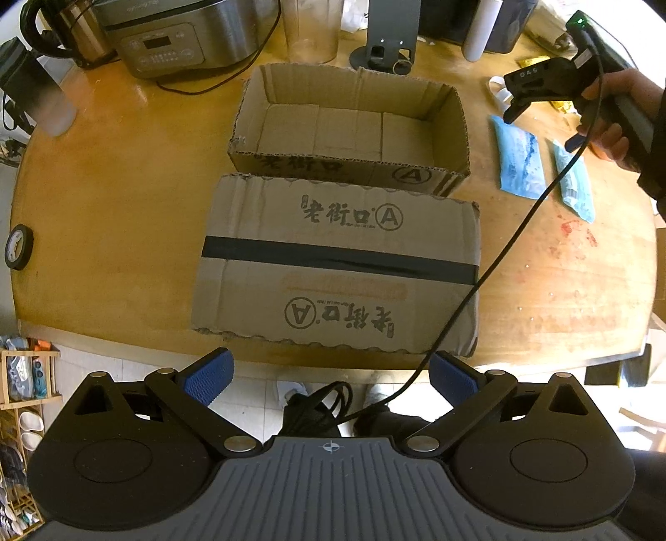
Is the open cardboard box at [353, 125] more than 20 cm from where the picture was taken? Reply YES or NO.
YES
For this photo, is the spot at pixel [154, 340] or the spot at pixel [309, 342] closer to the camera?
spot at pixel [309, 342]
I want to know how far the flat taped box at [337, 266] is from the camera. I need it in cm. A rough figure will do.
23
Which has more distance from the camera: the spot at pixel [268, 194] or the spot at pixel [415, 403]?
spot at pixel [415, 403]
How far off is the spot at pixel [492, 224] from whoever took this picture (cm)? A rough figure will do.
33
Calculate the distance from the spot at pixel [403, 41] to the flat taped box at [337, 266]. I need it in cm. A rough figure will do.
32
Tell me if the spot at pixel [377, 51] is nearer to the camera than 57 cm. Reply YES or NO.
YES
